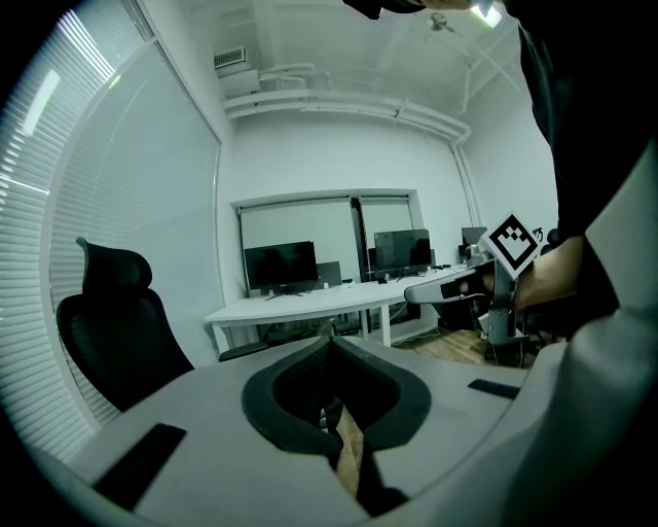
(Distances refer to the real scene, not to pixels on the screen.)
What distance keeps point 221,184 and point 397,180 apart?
87.19 inches

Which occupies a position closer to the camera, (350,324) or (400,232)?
(400,232)

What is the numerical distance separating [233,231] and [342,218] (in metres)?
1.35

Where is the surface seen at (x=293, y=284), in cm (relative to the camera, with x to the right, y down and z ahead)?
(-35.4, 22.9, 146.6)

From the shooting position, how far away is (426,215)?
1988 millimetres

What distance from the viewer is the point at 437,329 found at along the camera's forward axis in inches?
71.70

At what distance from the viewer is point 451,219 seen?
2072mm

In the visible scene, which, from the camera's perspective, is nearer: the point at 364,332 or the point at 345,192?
the point at 364,332

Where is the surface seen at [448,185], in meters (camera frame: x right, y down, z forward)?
(1.995, -1.266, 2.112)

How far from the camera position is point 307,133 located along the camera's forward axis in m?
1.81

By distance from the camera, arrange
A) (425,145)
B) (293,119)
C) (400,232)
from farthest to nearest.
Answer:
(425,145), (293,119), (400,232)

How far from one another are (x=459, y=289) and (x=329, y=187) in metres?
1.89

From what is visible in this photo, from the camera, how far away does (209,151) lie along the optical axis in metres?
1.13

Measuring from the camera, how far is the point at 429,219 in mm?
1992

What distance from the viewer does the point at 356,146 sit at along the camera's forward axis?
6.233 ft

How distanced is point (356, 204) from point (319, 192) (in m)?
0.56

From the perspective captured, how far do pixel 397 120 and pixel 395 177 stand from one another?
1170 mm

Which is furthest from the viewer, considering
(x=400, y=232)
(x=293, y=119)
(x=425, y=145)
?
(x=425, y=145)

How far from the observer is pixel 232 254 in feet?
5.21

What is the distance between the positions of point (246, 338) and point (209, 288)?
0.77 meters

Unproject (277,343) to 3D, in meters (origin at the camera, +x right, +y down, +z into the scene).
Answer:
(-0.752, 1.167, 1.993)

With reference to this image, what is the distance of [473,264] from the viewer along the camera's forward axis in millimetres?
183

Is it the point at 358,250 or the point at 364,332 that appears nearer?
the point at 364,332
